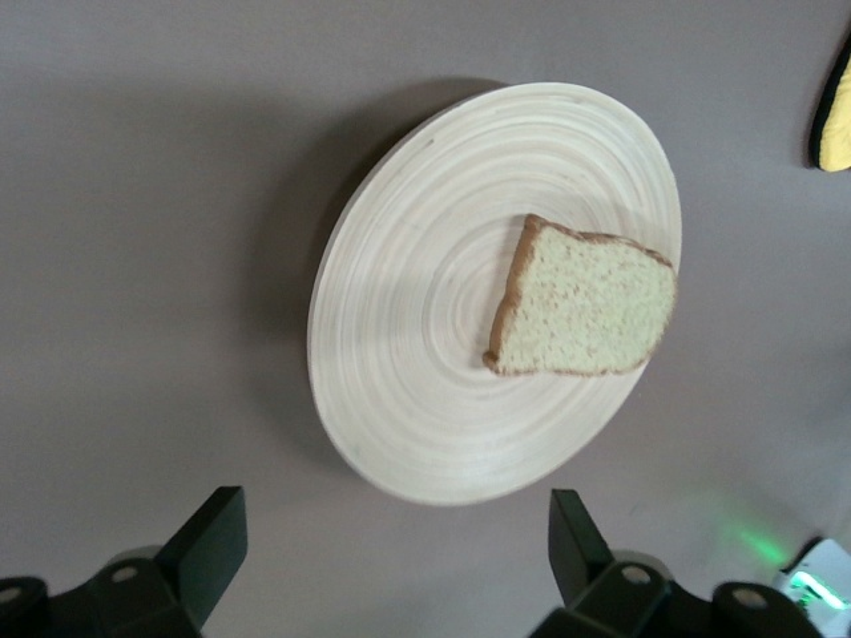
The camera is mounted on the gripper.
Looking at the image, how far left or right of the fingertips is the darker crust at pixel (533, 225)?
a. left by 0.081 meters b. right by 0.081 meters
b. right by 0.081 meters
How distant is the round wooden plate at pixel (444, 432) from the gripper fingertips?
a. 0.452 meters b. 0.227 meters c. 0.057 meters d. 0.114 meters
b. 0.227 meters
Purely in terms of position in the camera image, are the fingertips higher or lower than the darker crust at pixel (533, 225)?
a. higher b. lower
b. lower
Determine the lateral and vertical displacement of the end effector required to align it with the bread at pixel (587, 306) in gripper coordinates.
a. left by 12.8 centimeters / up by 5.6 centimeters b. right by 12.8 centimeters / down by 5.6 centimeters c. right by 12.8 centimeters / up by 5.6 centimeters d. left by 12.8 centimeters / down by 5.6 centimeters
c. right by 12.8 centimeters / up by 5.6 centimeters
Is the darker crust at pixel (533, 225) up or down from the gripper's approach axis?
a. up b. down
a. up
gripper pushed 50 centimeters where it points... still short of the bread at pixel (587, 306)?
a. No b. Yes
a. No
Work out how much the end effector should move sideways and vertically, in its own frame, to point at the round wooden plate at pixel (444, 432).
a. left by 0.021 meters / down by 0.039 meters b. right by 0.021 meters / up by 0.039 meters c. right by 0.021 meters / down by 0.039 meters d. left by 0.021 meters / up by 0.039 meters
c. right by 0.021 meters / down by 0.039 meters
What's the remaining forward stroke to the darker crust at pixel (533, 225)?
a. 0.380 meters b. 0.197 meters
b. 0.197 meters
